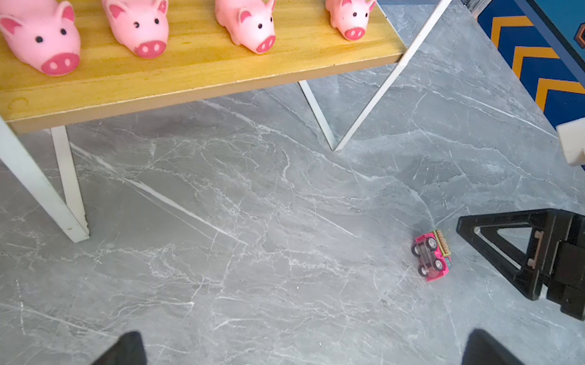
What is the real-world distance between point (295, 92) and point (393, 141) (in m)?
0.152

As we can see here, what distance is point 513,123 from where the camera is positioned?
554 mm

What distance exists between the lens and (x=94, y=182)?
32.4cm

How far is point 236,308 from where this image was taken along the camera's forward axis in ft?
1.034

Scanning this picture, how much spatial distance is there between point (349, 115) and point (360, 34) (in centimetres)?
19.8

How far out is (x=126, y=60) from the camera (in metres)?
0.197

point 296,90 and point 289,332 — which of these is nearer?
point 289,332

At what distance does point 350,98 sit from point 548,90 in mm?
476

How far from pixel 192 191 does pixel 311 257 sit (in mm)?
140

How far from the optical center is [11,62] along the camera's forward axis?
0.582 ft

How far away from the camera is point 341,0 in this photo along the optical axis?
0.795ft

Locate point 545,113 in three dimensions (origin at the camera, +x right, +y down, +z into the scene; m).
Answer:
(0.526, -0.134, 0.650)

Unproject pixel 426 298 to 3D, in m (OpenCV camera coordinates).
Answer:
(0.153, 0.122, 0.373)

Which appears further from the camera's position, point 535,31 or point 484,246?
point 535,31

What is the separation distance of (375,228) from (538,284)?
0.173 metres

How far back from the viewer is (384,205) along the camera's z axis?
0.408 metres

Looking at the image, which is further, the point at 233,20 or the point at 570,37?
the point at 570,37

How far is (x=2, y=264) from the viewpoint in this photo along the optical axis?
0.280m

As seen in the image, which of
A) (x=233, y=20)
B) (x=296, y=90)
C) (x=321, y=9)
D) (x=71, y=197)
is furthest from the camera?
(x=296, y=90)

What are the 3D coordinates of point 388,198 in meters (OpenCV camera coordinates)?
(0.123, 0.018, 0.413)

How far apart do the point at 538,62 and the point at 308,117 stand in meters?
0.553

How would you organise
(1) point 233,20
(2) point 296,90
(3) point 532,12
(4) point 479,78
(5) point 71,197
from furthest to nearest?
(3) point 532,12 → (4) point 479,78 → (2) point 296,90 → (5) point 71,197 → (1) point 233,20

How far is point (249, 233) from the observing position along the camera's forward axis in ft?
1.137
